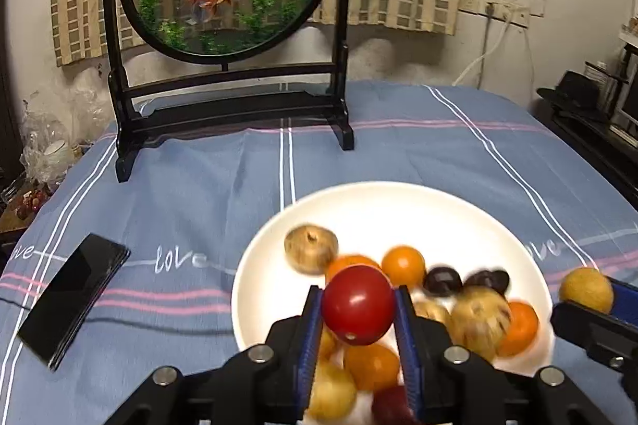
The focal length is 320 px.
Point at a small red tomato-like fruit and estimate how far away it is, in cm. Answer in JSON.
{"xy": [358, 301], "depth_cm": 10.3}
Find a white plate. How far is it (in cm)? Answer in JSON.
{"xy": [370, 216], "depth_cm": 31.9}
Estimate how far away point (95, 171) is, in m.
0.355
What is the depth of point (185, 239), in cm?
27.9
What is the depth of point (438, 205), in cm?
32.1
